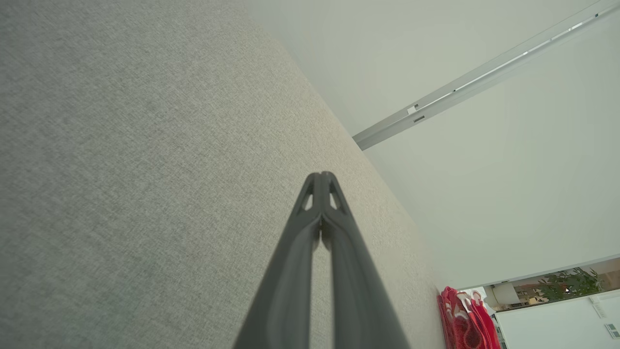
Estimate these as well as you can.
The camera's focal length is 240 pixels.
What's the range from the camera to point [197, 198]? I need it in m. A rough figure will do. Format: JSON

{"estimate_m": 0.18}

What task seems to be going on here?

Unclear; the gripper isn't holding anything

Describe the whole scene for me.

The camera looks past a closed grey gripper at a plain, textured grey surface, with pale panels and a metal strip to the right. In the lower right corner there is something bright red, with some green plants beyond it.

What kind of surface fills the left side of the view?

It is a plain, light grey surface with a fine, fabric-like texture.

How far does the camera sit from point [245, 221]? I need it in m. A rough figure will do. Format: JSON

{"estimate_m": 0.20}

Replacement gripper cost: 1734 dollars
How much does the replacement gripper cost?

1734 dollars

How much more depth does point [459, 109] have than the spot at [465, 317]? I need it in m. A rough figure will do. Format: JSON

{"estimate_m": 0.30}

